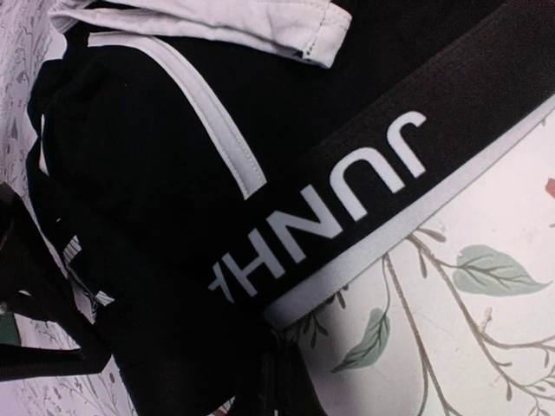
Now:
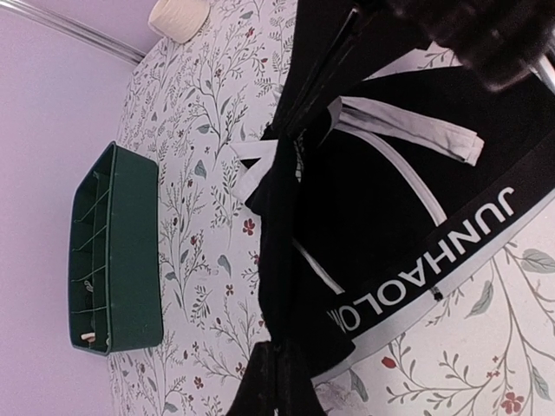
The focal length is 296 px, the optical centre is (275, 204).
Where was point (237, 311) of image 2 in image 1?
hidden
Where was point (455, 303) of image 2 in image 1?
[311, 345]
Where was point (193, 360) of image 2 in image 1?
hidden
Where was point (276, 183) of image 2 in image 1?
moved
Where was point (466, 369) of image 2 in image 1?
out of view
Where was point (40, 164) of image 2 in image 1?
out of view
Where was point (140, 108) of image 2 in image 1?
out of view
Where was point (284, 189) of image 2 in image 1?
moved
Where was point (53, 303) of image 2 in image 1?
out of view
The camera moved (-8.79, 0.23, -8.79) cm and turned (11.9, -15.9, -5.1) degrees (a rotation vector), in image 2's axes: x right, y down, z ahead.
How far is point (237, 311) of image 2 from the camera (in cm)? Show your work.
Match in image 1: hidden, so can't triangulate
Depth by eye ≈ 28.0 cm
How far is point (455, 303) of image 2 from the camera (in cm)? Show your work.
Match in image 1: (311, 345)
Lens distortion: too large to triangulate
Depth by eye ≈ 16.2 cm
